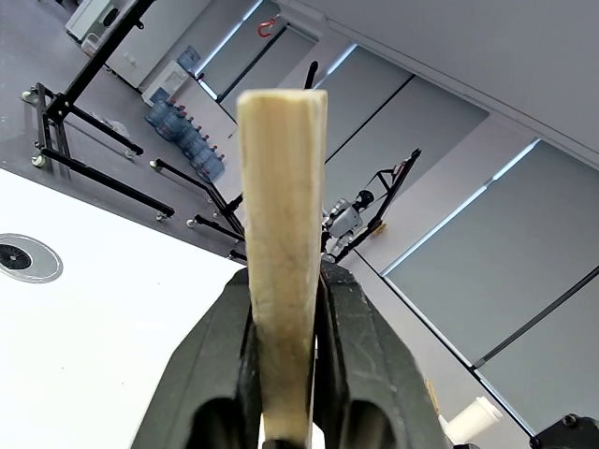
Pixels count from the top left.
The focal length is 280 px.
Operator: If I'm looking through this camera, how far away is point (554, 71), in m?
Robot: Approx. 1.799 m
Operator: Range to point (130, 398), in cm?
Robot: Approx. 24.3 cm
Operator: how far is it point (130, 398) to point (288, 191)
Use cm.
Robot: Approx. 27.5 cm
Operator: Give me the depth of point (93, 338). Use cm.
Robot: Approx. 25.5 cm
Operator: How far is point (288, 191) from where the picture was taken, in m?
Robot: Approx. 0.053 m
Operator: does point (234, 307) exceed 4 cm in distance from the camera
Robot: Yes
